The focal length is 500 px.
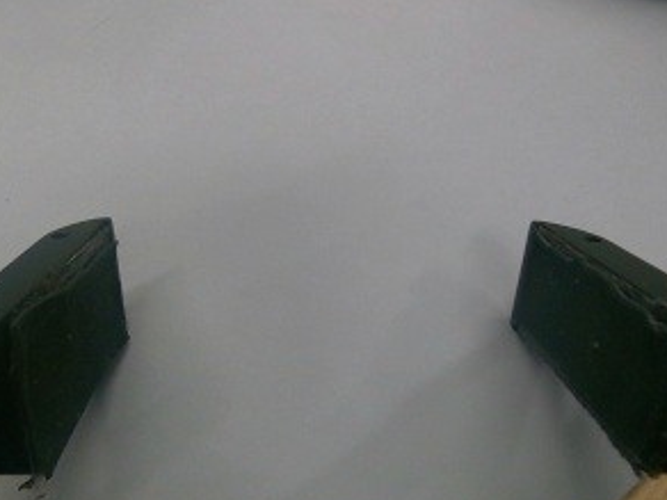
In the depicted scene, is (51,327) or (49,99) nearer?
(51,327)

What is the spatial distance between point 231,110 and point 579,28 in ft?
0.410

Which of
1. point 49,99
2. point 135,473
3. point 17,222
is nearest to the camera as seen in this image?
point 135,473

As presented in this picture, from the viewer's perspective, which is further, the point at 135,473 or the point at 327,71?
the point at 327,71

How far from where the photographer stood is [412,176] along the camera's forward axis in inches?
5.11

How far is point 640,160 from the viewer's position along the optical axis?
0.142 meters

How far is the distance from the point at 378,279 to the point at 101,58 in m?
0.110

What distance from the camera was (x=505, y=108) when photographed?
14.9 cm

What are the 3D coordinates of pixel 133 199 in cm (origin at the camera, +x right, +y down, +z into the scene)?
(-4.9, -1.2, 11.7)

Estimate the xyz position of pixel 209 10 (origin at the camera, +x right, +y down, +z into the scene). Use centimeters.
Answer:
(-4.3, -8.2, 16.6)

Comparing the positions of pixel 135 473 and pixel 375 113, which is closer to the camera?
pixel 135 473

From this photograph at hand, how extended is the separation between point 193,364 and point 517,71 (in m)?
0.132

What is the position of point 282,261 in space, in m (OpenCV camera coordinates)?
(-0.012, 0.003, 0.111)

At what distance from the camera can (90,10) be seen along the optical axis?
6.30 inches

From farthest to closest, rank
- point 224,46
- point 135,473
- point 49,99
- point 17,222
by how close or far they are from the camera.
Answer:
point 224,46
point 49,99
point 17,222
point 135,473

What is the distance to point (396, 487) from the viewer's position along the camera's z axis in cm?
8.7

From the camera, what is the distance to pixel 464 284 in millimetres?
113

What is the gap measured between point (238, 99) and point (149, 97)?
2.5cm

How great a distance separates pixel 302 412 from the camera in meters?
0.092

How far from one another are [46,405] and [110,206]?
0.064m

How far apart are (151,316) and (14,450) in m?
0.045

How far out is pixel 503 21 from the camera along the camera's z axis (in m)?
0.177

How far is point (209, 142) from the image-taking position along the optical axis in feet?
0.426
